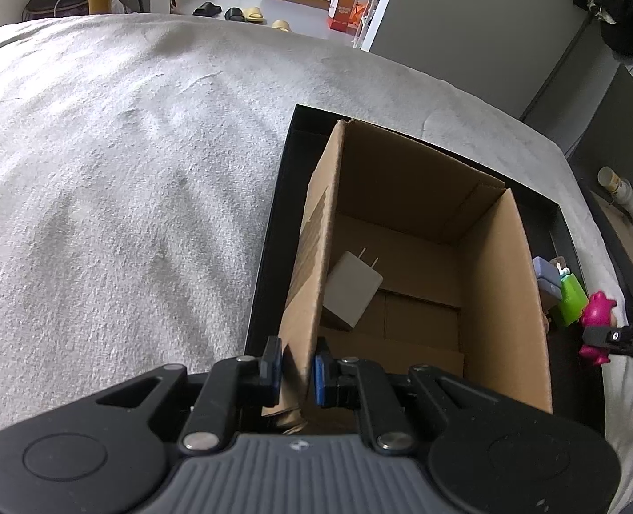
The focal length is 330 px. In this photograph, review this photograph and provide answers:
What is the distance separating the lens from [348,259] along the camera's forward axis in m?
0.247

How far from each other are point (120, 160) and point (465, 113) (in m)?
0.599

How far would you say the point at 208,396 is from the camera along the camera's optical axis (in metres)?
0.075

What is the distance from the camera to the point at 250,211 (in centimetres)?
29.2

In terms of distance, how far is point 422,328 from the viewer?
0.848 ft

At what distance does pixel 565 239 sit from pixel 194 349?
1.642ft

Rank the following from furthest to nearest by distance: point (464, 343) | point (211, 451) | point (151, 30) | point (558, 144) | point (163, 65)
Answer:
point (558, 144)
point (151, 30)
point (163, 65)
point (464, 343)
point (211, 451)

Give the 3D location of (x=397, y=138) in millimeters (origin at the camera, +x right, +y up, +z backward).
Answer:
(59, 86, -227)

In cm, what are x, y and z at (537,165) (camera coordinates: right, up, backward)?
(45.0, 18.6, -54.6)

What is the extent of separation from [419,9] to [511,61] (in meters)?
0.543

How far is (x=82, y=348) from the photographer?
0.195m

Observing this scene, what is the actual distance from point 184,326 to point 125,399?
161mm

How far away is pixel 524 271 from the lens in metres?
0.205

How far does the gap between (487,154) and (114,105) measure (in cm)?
58.2

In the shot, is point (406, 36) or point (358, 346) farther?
point (406, 36)

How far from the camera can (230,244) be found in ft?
0.882

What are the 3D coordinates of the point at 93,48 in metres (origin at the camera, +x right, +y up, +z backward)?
(-0.412, 0.401, -0.426)

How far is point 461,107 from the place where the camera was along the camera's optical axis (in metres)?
0.577

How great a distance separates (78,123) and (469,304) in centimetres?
48.0

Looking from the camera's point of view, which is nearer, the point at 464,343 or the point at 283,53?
the point at 464,343

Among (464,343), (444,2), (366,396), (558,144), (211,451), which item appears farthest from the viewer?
(558,144)

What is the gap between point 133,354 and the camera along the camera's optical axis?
20.5cm

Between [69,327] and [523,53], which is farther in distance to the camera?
[523,53]
